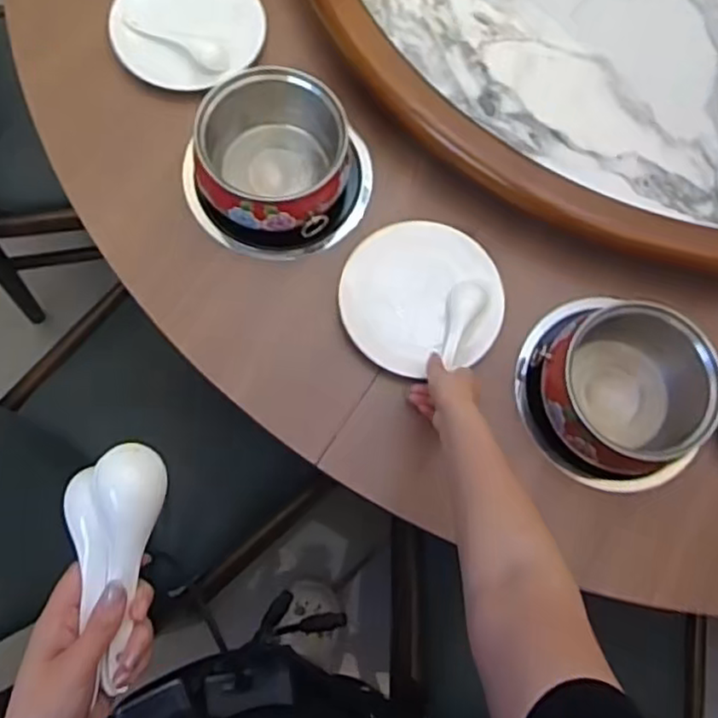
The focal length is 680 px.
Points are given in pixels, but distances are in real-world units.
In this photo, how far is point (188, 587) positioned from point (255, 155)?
626 millimetres

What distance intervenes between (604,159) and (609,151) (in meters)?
0.014

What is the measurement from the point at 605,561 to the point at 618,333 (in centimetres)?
24.9

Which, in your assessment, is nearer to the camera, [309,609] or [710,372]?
[710,372]

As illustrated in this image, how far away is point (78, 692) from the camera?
0.384m

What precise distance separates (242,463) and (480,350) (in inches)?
17.49

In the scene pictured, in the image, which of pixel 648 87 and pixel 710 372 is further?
pixel 648 87

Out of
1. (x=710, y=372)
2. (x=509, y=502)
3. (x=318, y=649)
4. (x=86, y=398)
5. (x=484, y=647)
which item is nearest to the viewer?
(x=484, y=647)

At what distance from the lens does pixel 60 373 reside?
1.051 meters

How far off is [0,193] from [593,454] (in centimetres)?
96.5

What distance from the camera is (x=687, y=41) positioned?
2.711 ft

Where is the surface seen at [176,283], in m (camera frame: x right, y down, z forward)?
(-0.210, -0.087, 0.787)

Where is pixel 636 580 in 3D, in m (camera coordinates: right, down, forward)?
(0.289, 0.230, 0.713)

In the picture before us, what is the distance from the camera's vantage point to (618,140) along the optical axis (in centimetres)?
78.4

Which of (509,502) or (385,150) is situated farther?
(385,150)

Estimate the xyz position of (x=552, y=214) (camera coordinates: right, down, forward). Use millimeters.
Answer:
(221, -166, 784)

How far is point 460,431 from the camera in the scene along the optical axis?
58.6cm

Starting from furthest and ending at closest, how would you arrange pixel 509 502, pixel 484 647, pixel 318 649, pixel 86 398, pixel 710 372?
pixel 318 649 > pixel 86 398 > pixel 710 372 > pixel 509 502 > pixel 484 647

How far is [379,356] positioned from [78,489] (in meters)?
0.393

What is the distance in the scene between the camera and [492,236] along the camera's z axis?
801 mm

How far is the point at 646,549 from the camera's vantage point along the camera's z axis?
0.723 m

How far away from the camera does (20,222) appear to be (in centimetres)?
115.0

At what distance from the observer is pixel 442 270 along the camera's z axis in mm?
776
